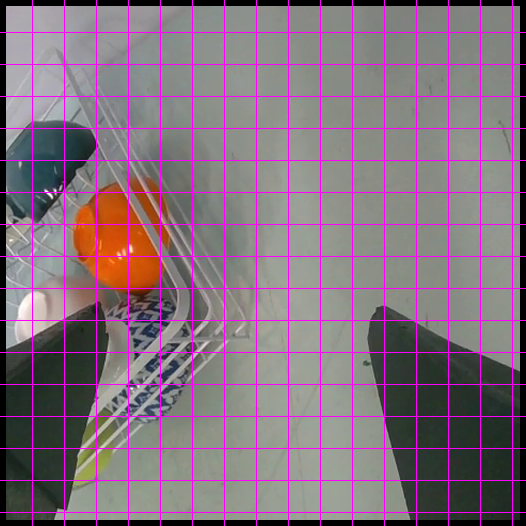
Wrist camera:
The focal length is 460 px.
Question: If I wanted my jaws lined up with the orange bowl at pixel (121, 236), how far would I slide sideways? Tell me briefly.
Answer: Estimate: 10.2 centimetres to the left.

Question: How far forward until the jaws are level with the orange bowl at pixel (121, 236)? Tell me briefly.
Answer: 18.9 centimetres ahead.

